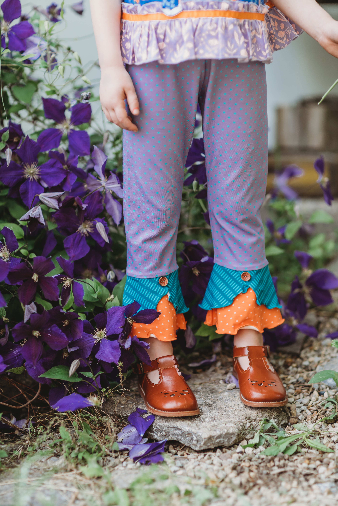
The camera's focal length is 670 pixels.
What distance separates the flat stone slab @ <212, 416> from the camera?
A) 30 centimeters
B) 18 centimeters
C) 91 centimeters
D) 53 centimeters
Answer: C) 91 centimeters
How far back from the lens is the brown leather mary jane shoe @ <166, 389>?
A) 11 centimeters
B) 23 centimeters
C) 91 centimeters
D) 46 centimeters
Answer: C) 91 centimeters
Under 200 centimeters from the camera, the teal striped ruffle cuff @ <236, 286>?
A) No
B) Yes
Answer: B) Yes
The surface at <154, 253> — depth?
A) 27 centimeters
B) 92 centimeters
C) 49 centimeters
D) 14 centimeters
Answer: B) 92 centimeters
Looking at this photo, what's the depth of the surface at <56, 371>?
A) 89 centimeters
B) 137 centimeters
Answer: A) 89 centimeters
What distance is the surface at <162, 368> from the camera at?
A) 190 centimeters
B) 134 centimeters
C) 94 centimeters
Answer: C) 94 centimeters
